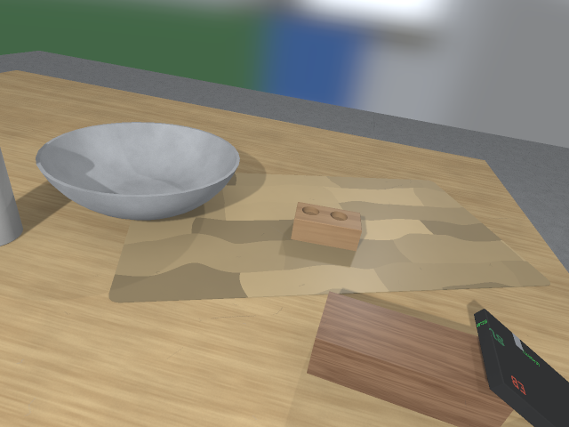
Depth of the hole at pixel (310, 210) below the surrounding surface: 0.2 inches
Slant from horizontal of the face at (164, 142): 56 deg
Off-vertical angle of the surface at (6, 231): 0 deg
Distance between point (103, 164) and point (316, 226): 9.2 inches
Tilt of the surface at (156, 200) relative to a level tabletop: 70 deg
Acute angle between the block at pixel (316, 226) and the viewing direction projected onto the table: 87 deg
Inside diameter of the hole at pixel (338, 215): 0.6 inches
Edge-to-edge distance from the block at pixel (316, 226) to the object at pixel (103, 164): 2.6 inches
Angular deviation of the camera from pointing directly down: 60 deg
